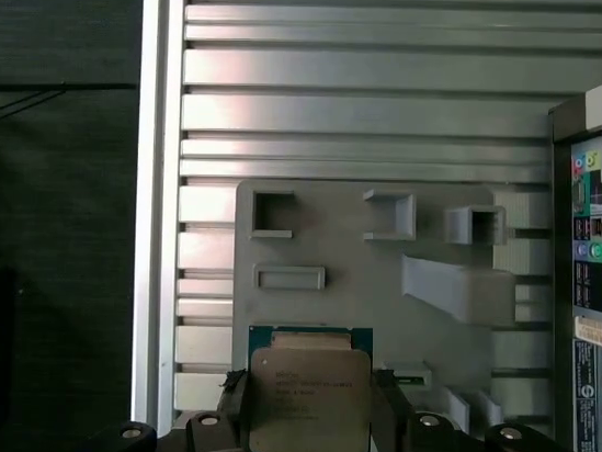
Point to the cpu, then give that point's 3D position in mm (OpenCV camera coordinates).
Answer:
(309,408), at (3, 64, 153)

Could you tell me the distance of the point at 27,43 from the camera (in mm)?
1203

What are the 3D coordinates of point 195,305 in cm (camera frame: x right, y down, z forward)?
(-9.0, 6.8, 36.9)

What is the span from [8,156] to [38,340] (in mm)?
528

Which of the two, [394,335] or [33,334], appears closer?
[394,335]

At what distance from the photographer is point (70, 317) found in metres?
1.18

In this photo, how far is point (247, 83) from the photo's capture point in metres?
0.37

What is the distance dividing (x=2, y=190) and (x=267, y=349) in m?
1.33

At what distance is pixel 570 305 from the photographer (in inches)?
14.30

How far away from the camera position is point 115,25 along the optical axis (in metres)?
1.21

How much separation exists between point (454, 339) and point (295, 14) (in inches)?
12.21

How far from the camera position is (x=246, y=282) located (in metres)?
0.36

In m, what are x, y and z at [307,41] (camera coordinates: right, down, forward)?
(0.006, -0.161, 0.376)

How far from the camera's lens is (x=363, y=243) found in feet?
1.21

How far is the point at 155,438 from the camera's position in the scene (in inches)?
4.11

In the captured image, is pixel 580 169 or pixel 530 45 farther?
pixel 530 45

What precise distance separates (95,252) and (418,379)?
1076 mm

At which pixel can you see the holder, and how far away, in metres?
(372, 268), 0.368 metres

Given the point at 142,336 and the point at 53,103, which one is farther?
the point at 53,103
